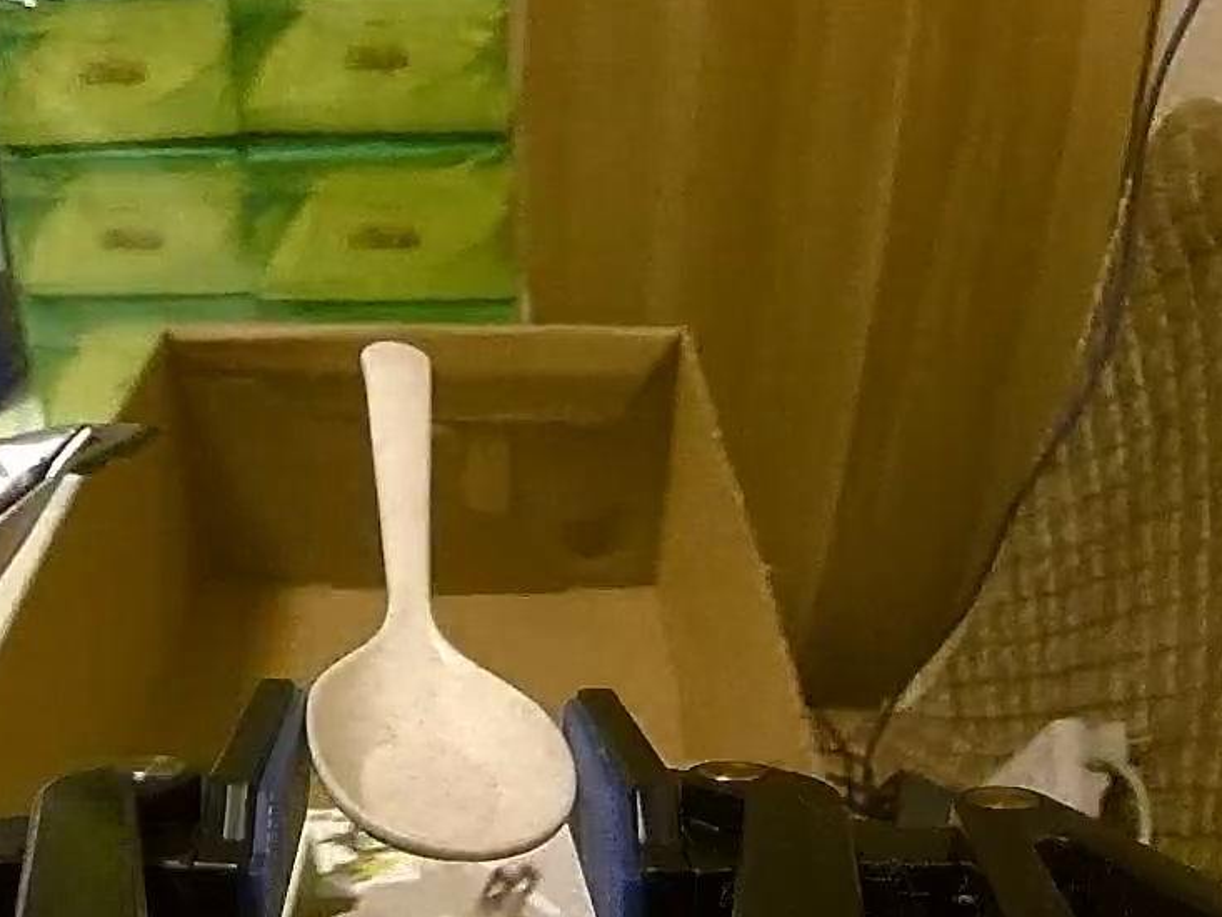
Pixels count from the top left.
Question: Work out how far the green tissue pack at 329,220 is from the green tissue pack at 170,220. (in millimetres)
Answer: 80

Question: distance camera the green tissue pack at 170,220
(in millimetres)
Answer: 605

